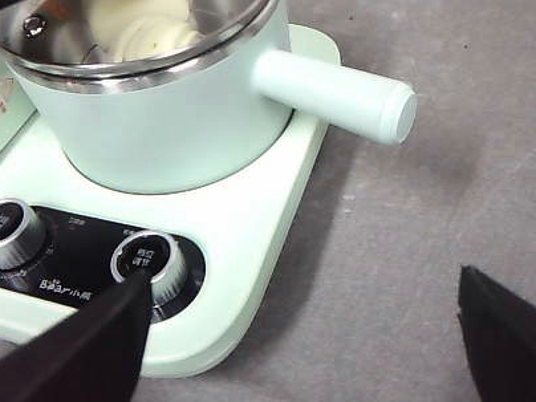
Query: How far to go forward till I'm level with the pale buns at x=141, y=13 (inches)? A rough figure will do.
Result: 10 inches.
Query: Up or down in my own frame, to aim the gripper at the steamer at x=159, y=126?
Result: Down.
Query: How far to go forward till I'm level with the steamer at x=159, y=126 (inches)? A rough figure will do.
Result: 7 inches.
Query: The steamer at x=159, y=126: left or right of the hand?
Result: Left.
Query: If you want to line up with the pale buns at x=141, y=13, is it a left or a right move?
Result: Left.
